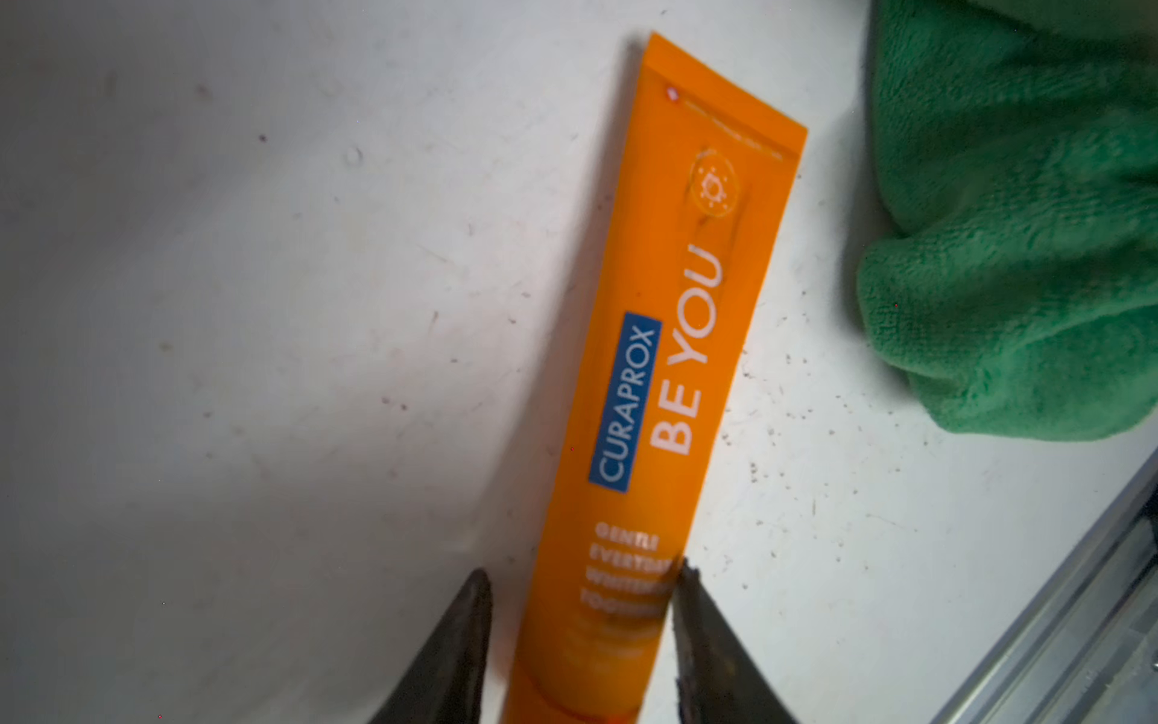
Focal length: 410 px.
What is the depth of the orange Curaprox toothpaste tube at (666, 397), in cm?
9.4
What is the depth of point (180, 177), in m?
0.07
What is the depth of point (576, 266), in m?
0.09
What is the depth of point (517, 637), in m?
0.10
